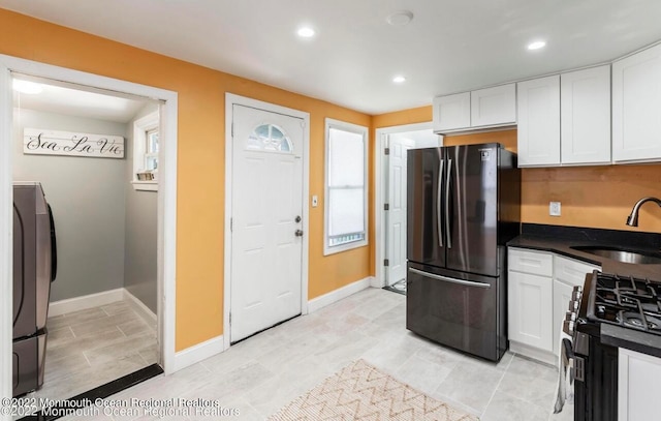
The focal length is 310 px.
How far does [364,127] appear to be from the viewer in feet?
13.9

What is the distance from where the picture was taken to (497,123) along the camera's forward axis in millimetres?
2898

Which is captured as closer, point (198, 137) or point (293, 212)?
point (198, 137)

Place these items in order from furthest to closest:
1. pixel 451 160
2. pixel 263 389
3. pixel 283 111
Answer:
pixel 283 111 > pixel 451 160 > pixel 263 389

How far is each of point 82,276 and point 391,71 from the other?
4.07 metres

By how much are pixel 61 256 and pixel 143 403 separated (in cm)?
246

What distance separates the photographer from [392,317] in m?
3.46

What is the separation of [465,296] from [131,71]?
307 cm

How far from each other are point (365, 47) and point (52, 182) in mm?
3680

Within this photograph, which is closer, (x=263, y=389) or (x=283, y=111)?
(x=263, y=389)

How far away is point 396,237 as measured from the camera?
4.58m

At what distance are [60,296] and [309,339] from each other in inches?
114

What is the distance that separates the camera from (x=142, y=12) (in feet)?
5.84

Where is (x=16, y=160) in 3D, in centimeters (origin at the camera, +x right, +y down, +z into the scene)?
(-331, -52, 329)

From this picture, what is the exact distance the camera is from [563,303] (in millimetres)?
2338

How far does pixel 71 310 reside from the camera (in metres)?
3.55

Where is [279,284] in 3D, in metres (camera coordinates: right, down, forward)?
(-0.53, 0.77, 3.25)

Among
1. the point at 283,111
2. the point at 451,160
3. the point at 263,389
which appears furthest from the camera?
the point at 283,111

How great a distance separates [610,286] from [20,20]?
343 centimetres

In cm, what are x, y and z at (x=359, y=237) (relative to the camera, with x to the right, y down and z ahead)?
(41, 37, 430)

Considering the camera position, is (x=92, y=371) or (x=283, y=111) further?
(x=283, y=111)

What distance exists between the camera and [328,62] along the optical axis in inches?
98.2

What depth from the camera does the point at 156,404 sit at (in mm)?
2051
